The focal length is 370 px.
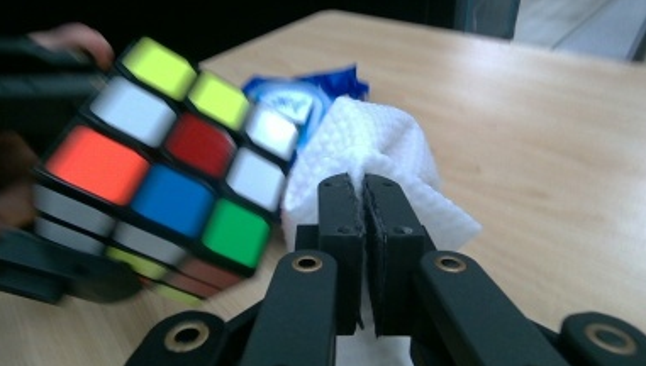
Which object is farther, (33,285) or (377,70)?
(377,70)

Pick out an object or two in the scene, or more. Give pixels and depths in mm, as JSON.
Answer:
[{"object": "crumpled white wet wipe", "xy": [373, 161], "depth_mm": 105}]

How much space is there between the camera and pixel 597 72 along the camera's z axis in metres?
0.38

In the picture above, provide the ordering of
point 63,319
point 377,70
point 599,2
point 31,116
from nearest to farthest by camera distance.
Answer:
point 31,116
point 63,319
point 377,70
point 599,2

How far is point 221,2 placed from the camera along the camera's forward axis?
114.8 cm

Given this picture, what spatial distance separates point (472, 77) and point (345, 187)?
1.198 ft

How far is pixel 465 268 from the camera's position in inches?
2.62

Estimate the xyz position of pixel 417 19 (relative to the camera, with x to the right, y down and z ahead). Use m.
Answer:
(0.354, -0.609, 1.364)

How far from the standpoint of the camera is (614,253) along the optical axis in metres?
0.22

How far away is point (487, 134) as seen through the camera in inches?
12.58

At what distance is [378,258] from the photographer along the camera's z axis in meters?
0.08

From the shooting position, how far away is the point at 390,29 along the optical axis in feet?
1.78

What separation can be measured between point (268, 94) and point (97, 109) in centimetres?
21.9

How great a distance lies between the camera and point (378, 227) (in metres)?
0.08

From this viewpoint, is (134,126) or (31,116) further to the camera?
(31,116)

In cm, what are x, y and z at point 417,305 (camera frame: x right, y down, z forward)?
(1.9, 2.4, 7.3)

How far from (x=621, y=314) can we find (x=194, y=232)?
0.708 feet
